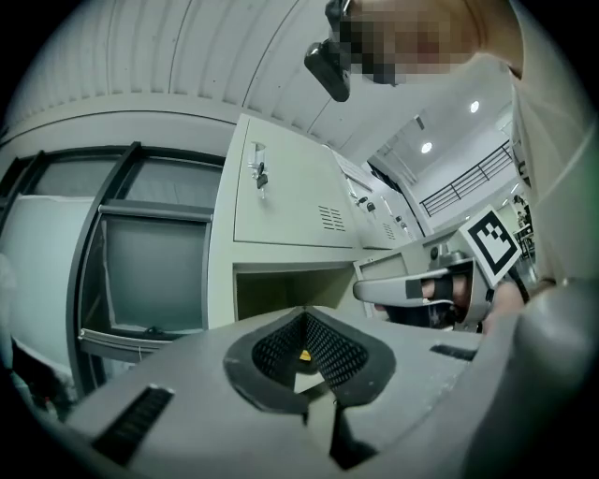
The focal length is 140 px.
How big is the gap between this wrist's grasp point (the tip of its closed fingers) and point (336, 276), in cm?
28.3

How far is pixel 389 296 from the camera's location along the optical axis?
12.4 centimetres

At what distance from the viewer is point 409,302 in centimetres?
10.9

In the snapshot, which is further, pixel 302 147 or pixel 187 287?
pixel 187 287

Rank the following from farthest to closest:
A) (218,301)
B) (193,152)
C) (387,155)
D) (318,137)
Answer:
(387,155), (318,137), (193,152), (218,301)

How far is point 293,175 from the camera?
1.046ft

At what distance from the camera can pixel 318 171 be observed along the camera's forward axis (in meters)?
0.39

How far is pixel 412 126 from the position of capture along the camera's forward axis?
317.2 centimetres

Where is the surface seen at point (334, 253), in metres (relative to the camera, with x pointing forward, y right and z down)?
(0.279, 0.069, 0.029)

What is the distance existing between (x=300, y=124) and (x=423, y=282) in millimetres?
1746

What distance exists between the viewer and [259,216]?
8.93 inches

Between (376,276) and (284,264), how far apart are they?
198 millimetres

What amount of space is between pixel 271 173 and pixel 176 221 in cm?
89.4

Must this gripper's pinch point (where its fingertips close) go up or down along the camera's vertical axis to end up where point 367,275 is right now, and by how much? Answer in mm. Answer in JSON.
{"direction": "down", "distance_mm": 28}

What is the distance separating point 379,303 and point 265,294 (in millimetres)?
526

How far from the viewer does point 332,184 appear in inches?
15.44

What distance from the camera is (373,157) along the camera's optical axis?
13.186ft

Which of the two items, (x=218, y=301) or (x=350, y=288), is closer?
(x=218, y=301)

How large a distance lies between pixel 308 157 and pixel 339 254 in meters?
0.31

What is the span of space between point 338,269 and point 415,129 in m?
6.07

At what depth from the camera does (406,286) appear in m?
0.12

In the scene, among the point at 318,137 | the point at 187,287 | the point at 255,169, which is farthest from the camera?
the point at 318,137

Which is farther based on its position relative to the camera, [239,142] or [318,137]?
[318,137]

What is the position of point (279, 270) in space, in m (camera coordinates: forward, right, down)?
(0.229, -0.035, 0.054)

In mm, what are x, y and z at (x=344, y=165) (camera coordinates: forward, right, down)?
(507, 176, -290)

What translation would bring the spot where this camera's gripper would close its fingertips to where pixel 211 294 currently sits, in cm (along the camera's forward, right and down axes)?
(3.5, -11.3, 1.3)

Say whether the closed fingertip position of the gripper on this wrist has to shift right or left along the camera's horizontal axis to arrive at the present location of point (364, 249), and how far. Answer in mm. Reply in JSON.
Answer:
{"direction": "right", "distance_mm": 155}
